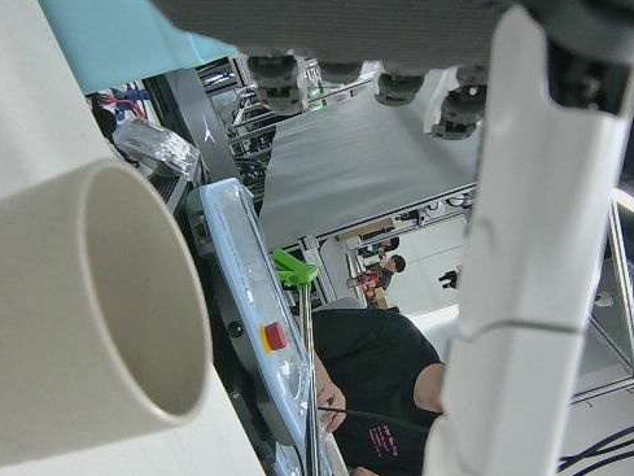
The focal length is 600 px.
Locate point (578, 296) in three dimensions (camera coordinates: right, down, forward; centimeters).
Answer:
(3.7, 0.8, 8.3)

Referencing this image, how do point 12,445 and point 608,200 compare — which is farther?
point 12,445

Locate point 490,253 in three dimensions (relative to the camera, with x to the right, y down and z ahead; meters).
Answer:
(0.024, 0.002, 0.084)

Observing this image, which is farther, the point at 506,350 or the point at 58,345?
the point at 58,345

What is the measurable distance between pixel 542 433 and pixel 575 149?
45 millimetres

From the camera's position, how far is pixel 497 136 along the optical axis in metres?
0.079

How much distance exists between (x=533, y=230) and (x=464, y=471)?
0.146ft

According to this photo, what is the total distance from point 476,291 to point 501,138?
2.3cm

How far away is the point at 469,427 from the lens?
0.095 metres

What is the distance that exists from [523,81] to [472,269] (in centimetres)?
2.8

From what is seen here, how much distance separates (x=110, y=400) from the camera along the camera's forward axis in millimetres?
163

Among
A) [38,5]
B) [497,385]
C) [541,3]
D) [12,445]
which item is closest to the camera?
[541,3]

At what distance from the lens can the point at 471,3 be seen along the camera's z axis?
8.0 centimetres

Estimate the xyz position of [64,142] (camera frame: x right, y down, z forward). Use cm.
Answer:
(-16.2, -6.2, 38.7)

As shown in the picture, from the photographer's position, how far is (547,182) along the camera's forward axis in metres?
0.076

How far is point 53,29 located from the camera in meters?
0.459

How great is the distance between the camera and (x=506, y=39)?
0.247ft

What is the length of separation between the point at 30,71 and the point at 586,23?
37.8 cm

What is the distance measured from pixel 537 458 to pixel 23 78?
0.366m

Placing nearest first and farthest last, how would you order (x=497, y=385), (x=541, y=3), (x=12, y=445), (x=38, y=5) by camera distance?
(x=541, y=3) → (x=497, y=385) → (x=12, y=445) → (x=38, y=5)

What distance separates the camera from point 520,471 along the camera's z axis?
0.094 meters

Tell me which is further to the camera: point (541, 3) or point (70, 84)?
point (70, 84)

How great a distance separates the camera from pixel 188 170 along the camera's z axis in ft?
2.166
